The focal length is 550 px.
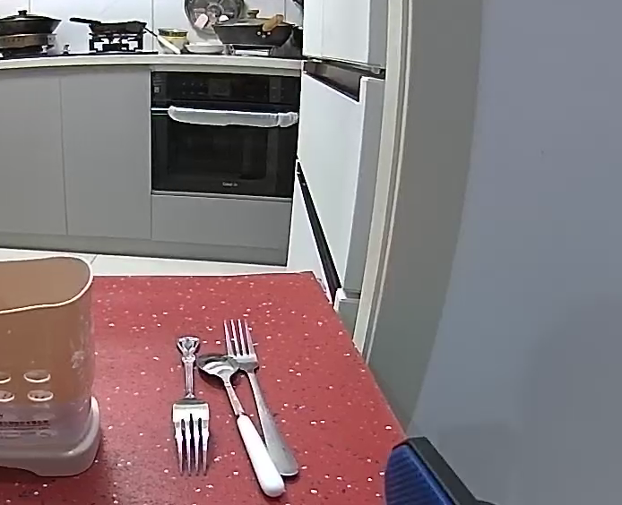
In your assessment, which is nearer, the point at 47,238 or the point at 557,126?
the point at 557,126

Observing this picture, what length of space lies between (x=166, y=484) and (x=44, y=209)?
6.395 feet

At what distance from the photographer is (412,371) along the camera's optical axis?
1.929 feet

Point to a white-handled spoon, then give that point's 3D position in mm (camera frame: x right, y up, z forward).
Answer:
(242, 421), at (-48, -126, 399)

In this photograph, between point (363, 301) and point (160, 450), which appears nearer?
point (160, 450)

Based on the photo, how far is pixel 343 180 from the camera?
0.767 meters

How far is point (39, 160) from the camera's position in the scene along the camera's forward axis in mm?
1930

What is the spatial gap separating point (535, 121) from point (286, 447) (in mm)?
370

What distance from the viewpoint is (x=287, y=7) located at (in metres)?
2.310

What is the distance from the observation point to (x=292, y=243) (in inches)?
58.77

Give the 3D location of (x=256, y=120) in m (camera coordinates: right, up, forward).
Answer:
(-0.179, 0.468, 1.922)

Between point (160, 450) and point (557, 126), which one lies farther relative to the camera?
point (557, 126)

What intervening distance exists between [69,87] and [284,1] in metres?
1.043

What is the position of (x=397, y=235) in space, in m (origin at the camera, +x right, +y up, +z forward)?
(0.085, 0.016, 0.532)

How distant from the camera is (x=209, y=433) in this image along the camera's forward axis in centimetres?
37.3

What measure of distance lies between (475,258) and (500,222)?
4.4cm

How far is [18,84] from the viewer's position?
5.946 feet

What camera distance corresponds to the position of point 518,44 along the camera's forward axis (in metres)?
0.468
